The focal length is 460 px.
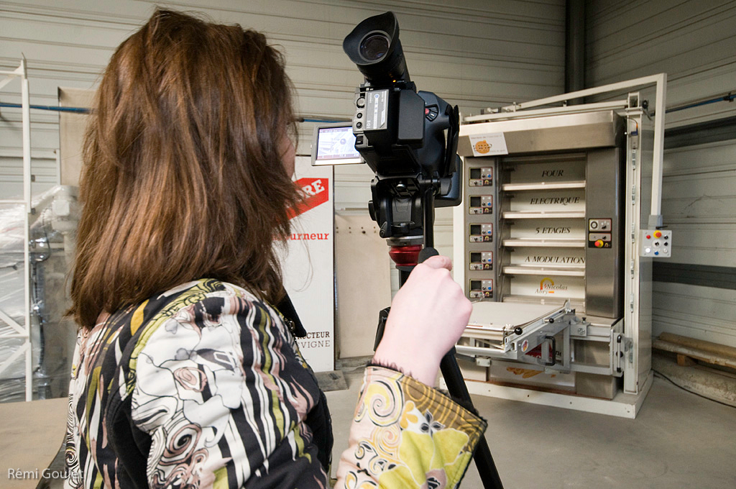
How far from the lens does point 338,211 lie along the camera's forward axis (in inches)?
175

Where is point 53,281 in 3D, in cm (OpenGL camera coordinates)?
(-228, -27, -330)

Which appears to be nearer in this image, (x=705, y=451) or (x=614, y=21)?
(x=705, y=451)

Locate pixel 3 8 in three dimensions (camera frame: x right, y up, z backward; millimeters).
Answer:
(-2867, 1856, -3578)

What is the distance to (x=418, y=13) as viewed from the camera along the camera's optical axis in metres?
4.59

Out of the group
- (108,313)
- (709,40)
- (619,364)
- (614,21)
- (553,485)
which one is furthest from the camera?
(614,21)

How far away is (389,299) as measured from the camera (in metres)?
4.27

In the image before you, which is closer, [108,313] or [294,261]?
[108,313]

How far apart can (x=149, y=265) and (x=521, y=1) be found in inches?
212

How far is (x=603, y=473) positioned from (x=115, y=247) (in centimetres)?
267

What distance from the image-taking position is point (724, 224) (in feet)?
11.6

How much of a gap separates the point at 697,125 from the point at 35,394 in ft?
17.8

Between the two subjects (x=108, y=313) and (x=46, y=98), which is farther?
(x=46, y=98)

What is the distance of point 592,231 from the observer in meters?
3.14

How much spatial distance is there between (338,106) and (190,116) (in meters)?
3.98

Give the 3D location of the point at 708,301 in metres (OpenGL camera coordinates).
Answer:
(2.74, -0.46, -3.66)

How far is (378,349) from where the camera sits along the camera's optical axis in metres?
0.62

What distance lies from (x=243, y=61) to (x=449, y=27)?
15.1 ft

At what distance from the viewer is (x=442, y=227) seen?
4.77 meters

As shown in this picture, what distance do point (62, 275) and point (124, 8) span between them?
2295 millimetres

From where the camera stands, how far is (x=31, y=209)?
3088 millimetres

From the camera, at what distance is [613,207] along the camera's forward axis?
3.06 meters

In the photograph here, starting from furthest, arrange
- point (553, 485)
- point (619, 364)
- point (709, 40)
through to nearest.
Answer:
point (709, 40)
point (619, 364)
point (553, 485)
